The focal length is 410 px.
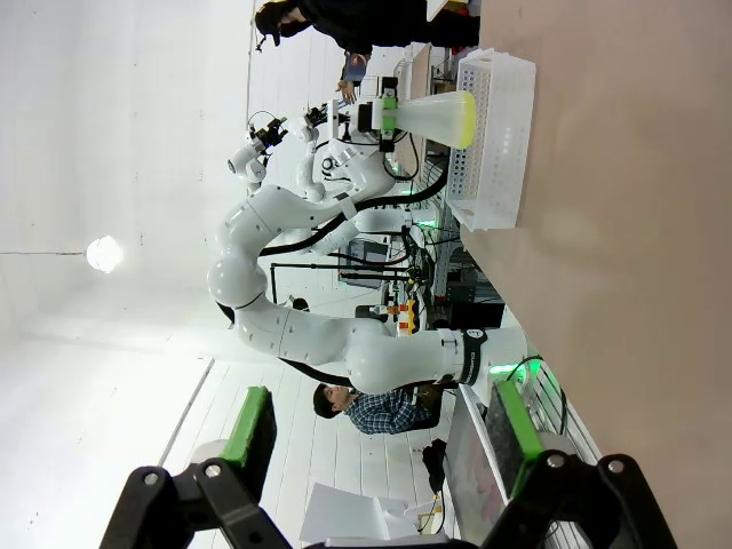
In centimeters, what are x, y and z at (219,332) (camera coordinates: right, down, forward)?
(-155.6, 52.5, 411.2)

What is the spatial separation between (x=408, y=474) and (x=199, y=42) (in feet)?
15.045

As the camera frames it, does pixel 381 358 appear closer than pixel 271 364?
Yes

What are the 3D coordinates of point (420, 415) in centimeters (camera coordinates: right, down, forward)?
(33.9, 86.8, 257.6)

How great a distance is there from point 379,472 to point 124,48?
4996 millimetres

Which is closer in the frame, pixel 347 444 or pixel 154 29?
pixel 347 444

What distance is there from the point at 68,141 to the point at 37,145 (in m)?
0.421

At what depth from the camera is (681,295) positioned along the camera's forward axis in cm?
26.9

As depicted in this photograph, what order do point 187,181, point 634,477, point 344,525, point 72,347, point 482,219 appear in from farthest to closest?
point 187,181 → point 72,347 → point 344,525 → point 482,219 → point 634,477

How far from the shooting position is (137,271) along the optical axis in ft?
14.655

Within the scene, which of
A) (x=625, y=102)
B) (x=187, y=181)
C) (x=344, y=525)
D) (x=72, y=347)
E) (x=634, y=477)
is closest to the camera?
(x=634, y=477)

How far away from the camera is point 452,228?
1812 mm

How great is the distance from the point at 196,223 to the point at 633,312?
4.710m

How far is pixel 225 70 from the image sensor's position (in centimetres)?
385.1

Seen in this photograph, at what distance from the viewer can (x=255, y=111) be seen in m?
4.039

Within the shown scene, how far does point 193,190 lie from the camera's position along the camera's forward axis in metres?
4.292

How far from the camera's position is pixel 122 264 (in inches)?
172.91

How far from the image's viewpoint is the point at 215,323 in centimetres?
425.7

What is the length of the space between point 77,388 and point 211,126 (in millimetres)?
2985

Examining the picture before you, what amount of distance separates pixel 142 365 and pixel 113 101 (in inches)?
117.79

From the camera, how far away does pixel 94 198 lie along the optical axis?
13.476 feet

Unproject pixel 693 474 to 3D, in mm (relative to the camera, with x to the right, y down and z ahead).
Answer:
(251, 148, 222)

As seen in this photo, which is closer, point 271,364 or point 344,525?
point 344,525
